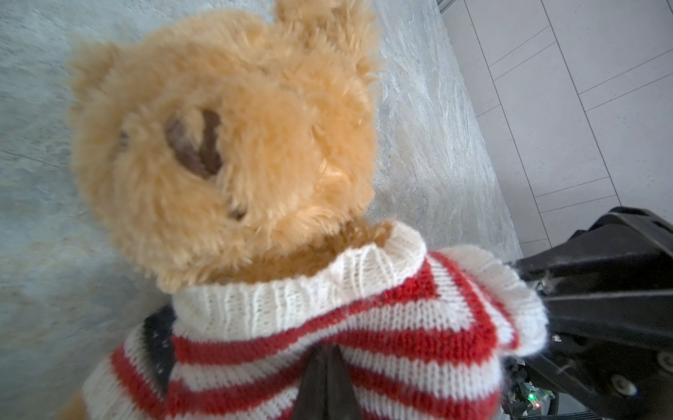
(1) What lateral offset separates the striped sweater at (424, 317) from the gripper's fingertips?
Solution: right: 3.1 centimeters
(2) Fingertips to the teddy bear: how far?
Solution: approximately 8.8 centimeters
